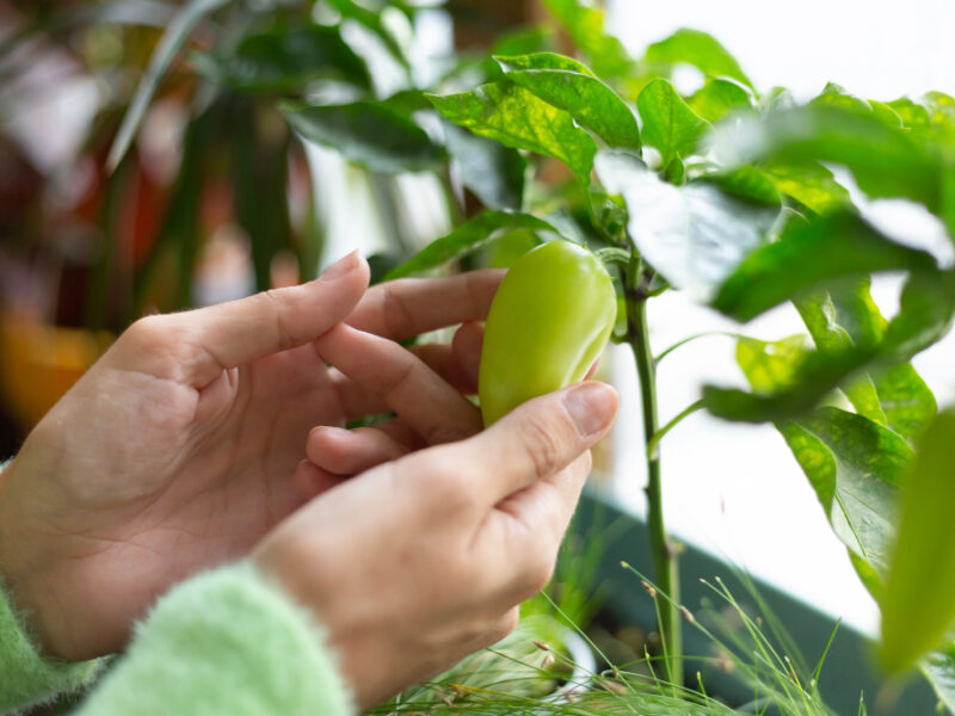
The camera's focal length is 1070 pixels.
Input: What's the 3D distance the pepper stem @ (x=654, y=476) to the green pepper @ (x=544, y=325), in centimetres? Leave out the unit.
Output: 10.3
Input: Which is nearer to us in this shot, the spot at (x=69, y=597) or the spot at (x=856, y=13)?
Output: spot at (x=69, y=597)
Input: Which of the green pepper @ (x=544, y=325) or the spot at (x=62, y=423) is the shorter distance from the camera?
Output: green pepper @ (x=544, y=325)
